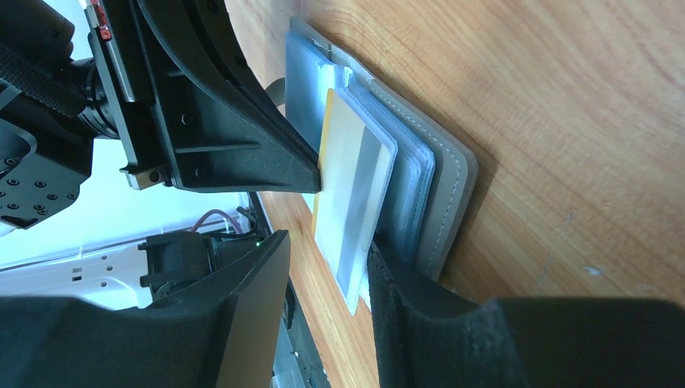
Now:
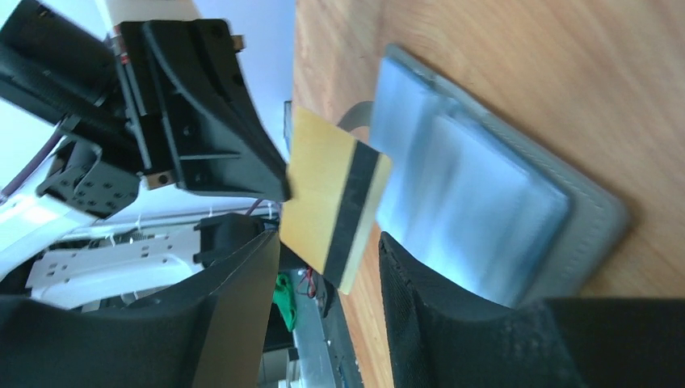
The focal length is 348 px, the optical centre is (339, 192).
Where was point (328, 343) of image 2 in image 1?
[296, 354]
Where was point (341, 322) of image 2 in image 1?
[305, 331]
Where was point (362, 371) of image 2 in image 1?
[330, 380]
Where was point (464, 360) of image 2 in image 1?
on the gripper
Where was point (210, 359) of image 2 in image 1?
on the gripper
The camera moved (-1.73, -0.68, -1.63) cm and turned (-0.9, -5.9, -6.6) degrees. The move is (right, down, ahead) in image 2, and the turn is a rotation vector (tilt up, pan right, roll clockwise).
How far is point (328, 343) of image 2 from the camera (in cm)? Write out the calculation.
In image 1: (296, 354)
Lens distortion: small
Corrected for the turn = (296, 354) rotated by (0.9, 5.9, 6.6) degrees = (314, 342)
Shift in x = 314 - 328 = -14 px
Pixels from centre = 314 - 339 = -25 px
Depth = (focal length * move right - pixels from centre * move ahead) / shift = (348 * (-1.73) - (-25) * (-1.63)) / (-14) = (-602.04 - 40.75) / (-14) = -642.79 / (-14) = 45.9 cm
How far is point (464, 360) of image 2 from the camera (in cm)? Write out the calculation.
In image 1: it moves with the camera, so can't triangulate
Depth by eye ~ 5.2 cm
